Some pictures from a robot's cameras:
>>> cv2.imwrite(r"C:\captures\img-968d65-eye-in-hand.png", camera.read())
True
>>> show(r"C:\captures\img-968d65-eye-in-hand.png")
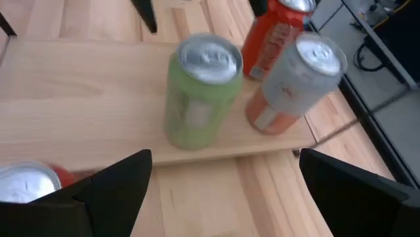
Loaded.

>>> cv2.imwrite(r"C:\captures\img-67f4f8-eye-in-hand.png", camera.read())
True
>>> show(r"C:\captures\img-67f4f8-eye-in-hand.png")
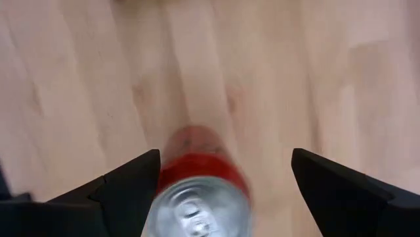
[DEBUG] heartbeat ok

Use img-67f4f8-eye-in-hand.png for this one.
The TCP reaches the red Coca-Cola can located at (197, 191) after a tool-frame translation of 1.6 cm to the left, 1.7 cm down and 0.6 cm back.
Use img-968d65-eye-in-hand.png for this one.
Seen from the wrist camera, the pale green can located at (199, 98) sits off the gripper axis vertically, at 0.8 cm up.
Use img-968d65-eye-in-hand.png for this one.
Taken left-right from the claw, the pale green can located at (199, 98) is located 1.8 cm to the left.
